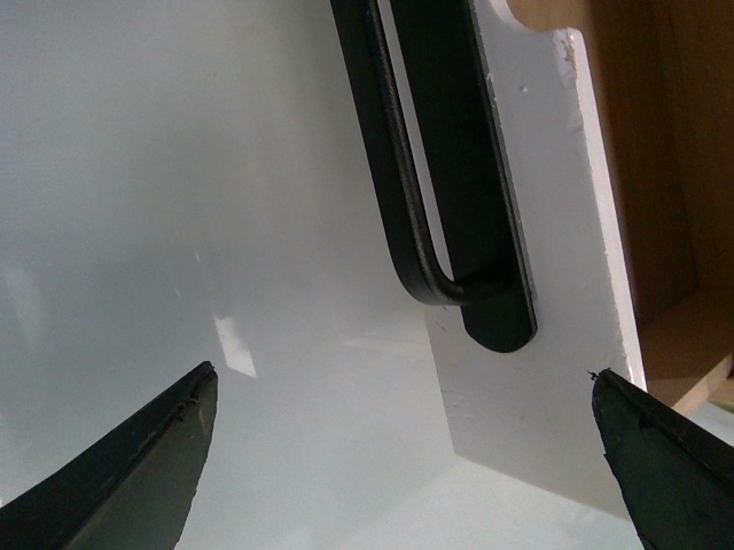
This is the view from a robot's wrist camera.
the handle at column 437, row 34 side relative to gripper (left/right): Right.
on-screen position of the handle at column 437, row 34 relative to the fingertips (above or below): Above.
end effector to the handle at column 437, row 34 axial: 2.9 in.
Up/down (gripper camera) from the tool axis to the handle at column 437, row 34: Up.
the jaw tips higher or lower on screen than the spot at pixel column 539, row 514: Higher.
